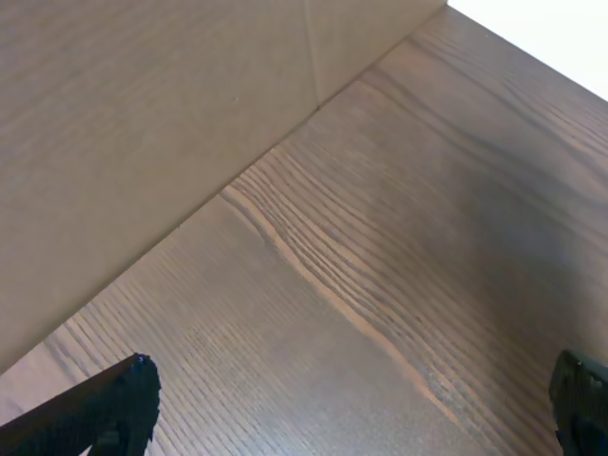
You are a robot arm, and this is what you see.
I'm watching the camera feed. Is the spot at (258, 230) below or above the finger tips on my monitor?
Above
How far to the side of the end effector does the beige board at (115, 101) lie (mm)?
Left: 141 millimetres
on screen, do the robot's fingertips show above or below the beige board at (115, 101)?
Below
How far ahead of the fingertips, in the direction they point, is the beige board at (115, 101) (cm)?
19.0 centimetres
